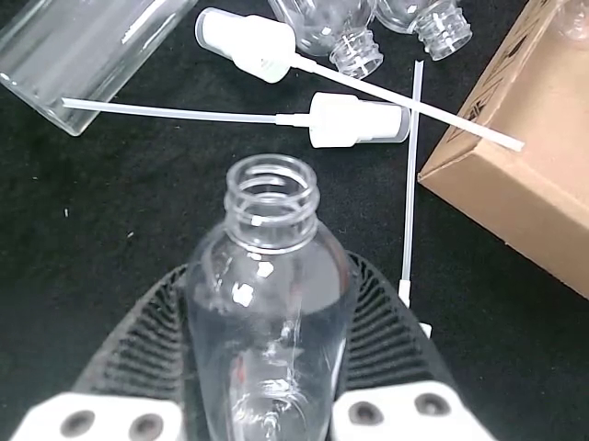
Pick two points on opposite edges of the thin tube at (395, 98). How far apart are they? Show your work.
Real size ≈ 9.4 cm
Endpoints: (291, 59), (522, 147)
Size in the image = √((522 − 291)² + (147 − 59)²) = 247 px
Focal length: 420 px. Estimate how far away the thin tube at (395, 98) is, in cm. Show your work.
Depth = focal length × real size / size in the image = 420 × 9.4 / 247 = 16.0 cm
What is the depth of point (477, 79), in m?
0.206
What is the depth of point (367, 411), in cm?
7.8
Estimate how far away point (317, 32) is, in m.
0.177
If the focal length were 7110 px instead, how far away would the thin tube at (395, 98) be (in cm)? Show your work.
Depth = focal length × real size / size in the image = 7110 × 9.4 / 247 = 270.6 cm
